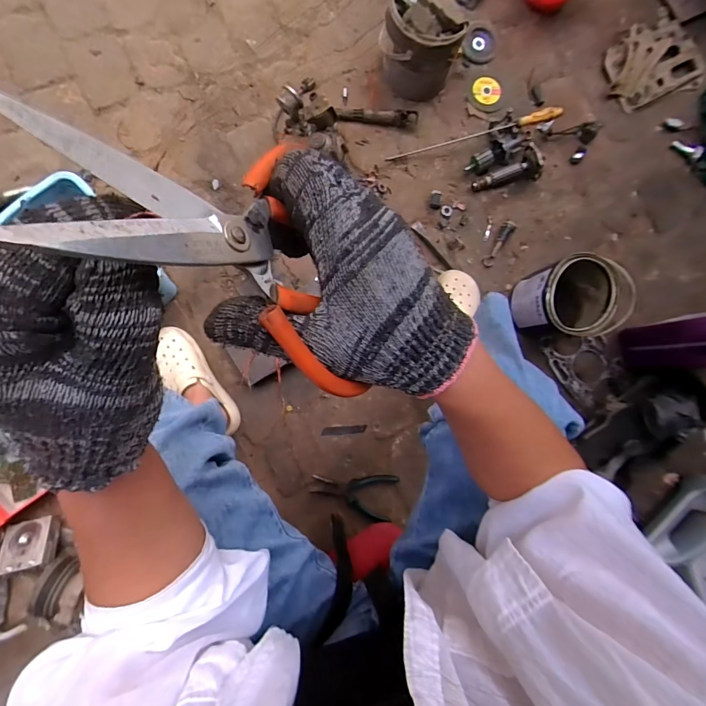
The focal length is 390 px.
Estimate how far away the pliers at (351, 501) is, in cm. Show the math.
Opposite edges: (310, 483), (397, 483)
Real size across the view ≈ 18.5 cm
Size in the image = 397 - 310 = 87 px
Distance from the camera = focal length × real size / size in the image = 390 × 18.5 / 87 = 82.9 cm
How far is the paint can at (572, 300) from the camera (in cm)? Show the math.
Opposite edges: (509, 296), (635, 296)
Real size across the view ≈ 24.7 cm
Size in the image = 635 - 509 = 126 px
Distance from the camera = focal length × real size / size in the image = 390 × 24.7 / 126 = 76.5 cm
